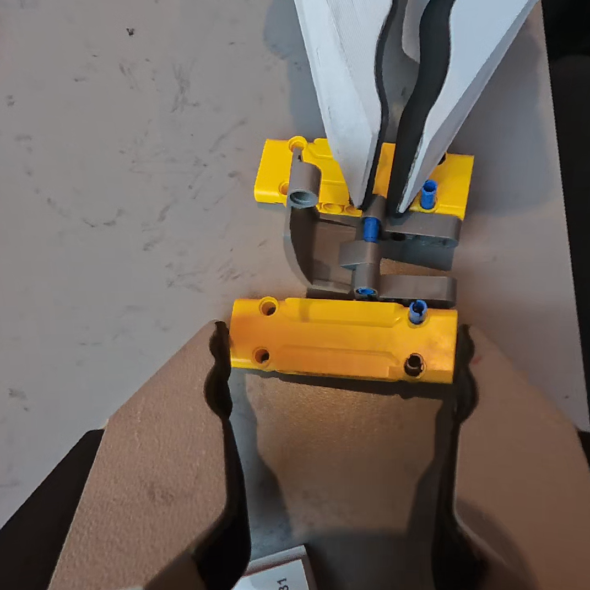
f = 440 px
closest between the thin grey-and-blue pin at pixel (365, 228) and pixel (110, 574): Pixel (110, 574)
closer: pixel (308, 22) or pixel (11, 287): Pixel (308, 22)
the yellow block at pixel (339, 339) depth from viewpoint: 13.8 cm
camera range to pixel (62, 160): 18.7 cm
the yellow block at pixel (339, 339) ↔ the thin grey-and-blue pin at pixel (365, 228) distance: 3.6 cm
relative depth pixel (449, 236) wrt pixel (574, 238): -11.1 cm
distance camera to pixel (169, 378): 10.6 cm
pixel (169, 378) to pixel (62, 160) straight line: 11.8 cm
